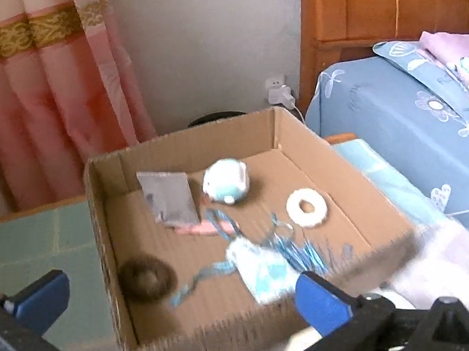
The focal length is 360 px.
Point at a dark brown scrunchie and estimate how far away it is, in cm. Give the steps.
Pixel: (146, 279)
Endpoints: (136, 259), (159, 300)
Size in pixels = sqrt((159 - 136)^2 + (300 - 259)^2) = 47 px
Physical size ≈ 4.4 cm
Depth = focal length * physical size / size in pixels = 360 * 4.4 / 47 = 33.7 cm
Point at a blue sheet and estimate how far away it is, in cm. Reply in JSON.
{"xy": [425, 127], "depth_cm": 71.7}
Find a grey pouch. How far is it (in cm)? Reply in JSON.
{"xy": [170, 198], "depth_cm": 39.0}
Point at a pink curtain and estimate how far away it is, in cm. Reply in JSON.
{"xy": [33, 36], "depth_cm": 55.8}
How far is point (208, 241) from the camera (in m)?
0.36
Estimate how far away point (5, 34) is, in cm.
52.8
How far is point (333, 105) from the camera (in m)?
1.01
